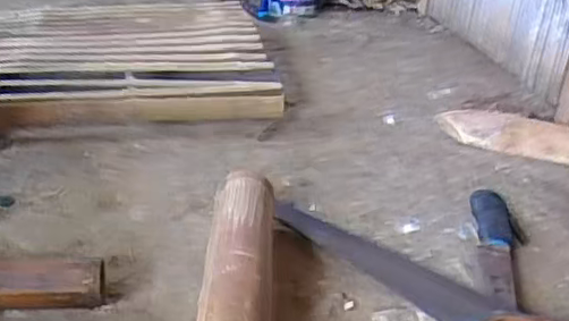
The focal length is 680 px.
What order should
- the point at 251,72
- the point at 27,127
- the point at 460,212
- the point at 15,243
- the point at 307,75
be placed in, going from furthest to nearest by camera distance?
the point at 307,75 > the point at 251,72 > the point at 27,127 > the point at 460,212 > the point at 15,243

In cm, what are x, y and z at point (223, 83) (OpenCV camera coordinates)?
(-11.2, -14.2, 125.4)

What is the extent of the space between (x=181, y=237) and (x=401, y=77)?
77.9 centimetres

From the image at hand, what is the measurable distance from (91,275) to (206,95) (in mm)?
533

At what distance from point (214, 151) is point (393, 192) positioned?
1.033ft

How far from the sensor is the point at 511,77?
1513 mm

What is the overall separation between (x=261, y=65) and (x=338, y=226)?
21.52 inches

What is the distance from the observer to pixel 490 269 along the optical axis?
33.95 inches

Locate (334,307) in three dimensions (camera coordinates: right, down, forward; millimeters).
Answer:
(59, 172, 797)

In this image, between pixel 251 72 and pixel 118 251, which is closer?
pixel 118 251

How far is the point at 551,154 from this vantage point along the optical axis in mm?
1156

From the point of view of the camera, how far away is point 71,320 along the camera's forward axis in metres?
0.778

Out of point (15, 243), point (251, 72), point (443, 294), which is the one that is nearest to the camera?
point (443, 294)

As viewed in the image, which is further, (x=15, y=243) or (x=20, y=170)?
(x=20, y=170)

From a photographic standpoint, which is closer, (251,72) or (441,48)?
(251,72)

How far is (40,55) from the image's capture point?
1319 mm

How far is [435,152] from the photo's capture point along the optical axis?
3.896 ft

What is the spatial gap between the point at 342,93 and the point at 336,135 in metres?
0.189

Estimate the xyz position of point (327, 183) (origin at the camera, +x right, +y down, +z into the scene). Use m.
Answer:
(0.066, 0.035, 1.065)

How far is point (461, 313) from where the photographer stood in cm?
74.9

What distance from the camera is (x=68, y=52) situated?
134.5 centimetres

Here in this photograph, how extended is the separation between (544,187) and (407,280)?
1.213 ft

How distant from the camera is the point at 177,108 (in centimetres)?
122.9
